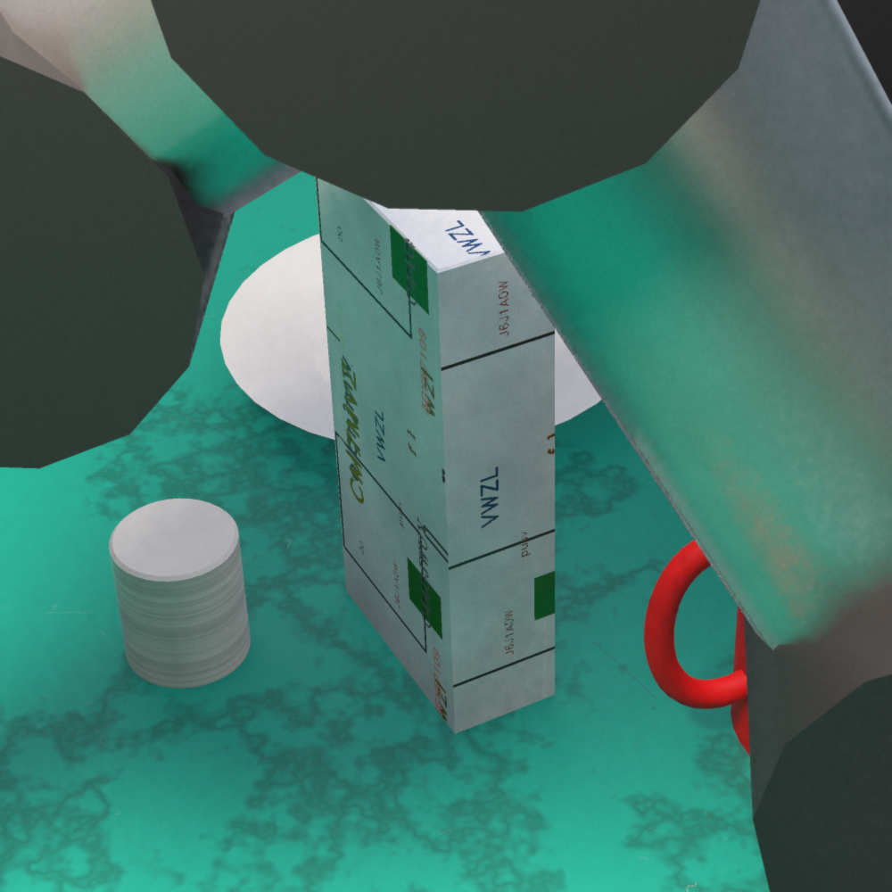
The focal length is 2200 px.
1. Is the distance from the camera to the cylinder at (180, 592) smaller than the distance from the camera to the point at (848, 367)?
No
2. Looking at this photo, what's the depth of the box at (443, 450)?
Roughly 69.9 centimeters
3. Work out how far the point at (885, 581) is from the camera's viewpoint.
Roughly 46.0 centimeters
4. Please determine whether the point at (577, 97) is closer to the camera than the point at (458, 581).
Yes
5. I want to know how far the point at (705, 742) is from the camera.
Roughly 76.8 centimeters
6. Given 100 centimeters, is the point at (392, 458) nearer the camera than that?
Yes
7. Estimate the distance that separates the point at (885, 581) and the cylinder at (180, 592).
Roughly 36.0 centimeters
